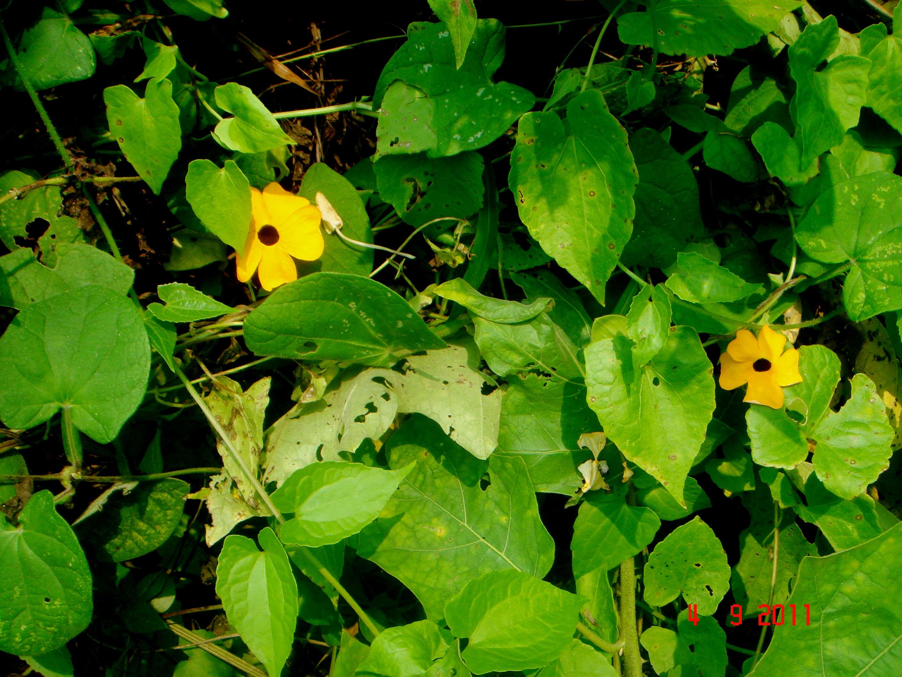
How far is the yellow petal at 302,235 from me, looking through this camera? Answer in centimetres.

approx. 28.6 cm

Estimate the camera's range to the spot at 460,497. Answer in centimetres.

approx. 29.3 cm

What distance separates the yellow flower at 279,237 from the camera? Answer in centimetres.

approx. 28.7 cm

For this image, determine the depth of the green leaf at 576,187. Answer in centimetres.

approx. 27.2 cm

